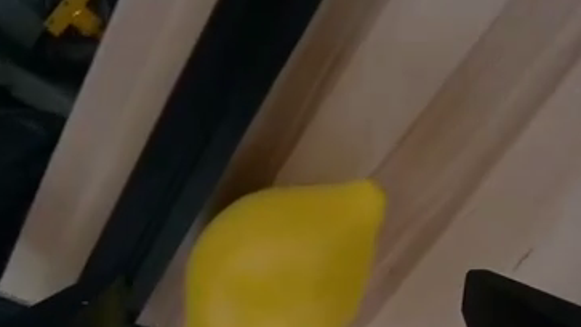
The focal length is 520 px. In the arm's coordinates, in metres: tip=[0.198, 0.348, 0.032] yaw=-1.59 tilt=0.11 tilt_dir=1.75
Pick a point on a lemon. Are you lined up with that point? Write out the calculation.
Lemon: at (280, 270)
Where the gripper would land: (300, 276)
Gap right in the picture ≈ -0.005 m
Gap up in the picture ≈ 0.001 m
Picture right, in the arm's axes = (cos(yaw), sin(yaw)) = (cos(-1.59), sin(-1.59)) = (-0.019, -1.000)
Picture up, in the arm's axes = (-sin(yaw), cos(yaw)) = (1.000, -0.019)
Move = gap right · picture right + gap up · picture up = -0.005 · (-0.019, -1.000) + 0.001 · (1.000, -0.019) = (0.001, 0.005) m
Goal = tip + move = (0.198, 0.348) + (0.001, 0.005) = (0.199, 0.353) m
Length of the move = √(0.001² + 0.005²) = 0.005 m
Lined up (within 0.02 m)? 0.005 < 0.02, so yes
